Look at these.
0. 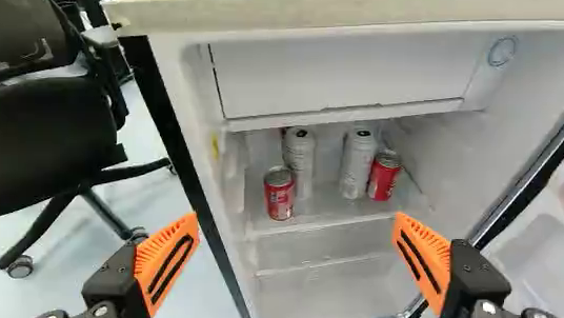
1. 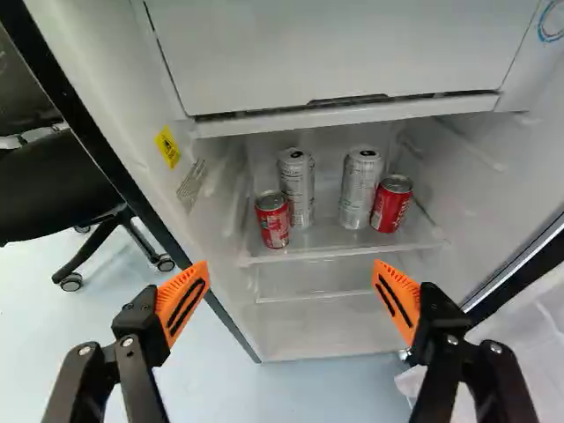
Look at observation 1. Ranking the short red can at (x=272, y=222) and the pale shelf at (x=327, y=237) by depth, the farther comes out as the pale shelf.
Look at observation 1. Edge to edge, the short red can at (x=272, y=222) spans 56 mm.
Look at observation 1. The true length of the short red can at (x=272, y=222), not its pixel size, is 109 mm.
